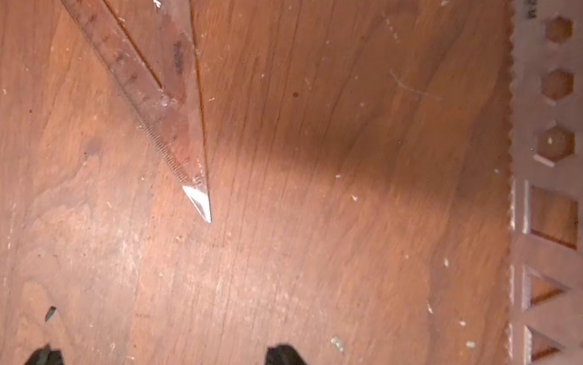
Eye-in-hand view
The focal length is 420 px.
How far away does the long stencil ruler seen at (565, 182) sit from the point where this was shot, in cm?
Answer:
Looks like 17.6 centimeters.
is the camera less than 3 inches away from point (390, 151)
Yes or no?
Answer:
No.
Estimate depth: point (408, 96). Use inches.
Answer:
It's about 6.6 inches away.
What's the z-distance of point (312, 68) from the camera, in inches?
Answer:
Point (312, 68) sits about 6.5 inches away.
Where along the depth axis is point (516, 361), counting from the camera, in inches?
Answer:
Approximately 7.5 inches.
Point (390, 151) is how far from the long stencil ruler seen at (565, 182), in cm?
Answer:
About 5.6 centimeters, straight-line.
